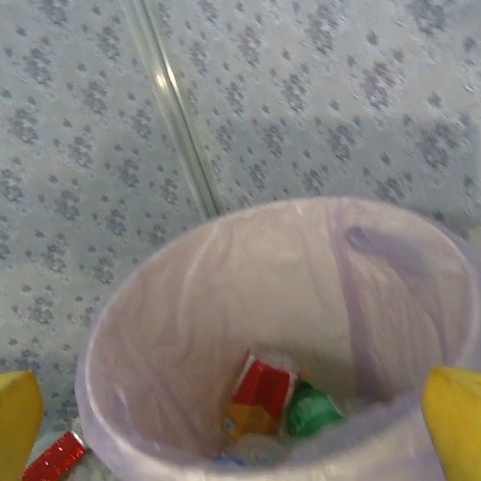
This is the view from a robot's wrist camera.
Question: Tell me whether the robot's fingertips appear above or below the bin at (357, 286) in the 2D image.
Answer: below

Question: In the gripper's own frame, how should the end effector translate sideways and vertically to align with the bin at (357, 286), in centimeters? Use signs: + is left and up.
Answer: (-12.0, -12.0)

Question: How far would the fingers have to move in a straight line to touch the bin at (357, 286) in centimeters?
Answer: 29.4

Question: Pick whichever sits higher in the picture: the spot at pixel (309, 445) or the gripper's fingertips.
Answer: the gripper's fingertips

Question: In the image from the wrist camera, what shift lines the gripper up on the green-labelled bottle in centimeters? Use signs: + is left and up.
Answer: (-8.6, -25.3)

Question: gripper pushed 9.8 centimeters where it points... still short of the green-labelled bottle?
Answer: yes

